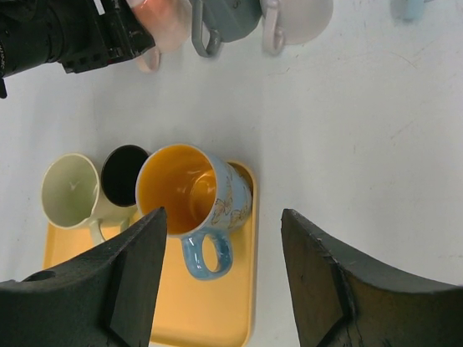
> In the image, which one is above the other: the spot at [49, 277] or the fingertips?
The fingertips appear above the spot at [49, 277] in the image.
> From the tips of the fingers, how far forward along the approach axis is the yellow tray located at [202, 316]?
About 3.5 centimeters, forward only.
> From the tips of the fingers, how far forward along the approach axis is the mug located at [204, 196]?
About 15.3 centimeters, forward only.
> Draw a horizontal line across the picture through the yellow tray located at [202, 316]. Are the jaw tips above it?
Yes.
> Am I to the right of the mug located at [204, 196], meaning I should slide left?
Yes
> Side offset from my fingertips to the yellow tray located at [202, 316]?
About 2.6 centimeters left.
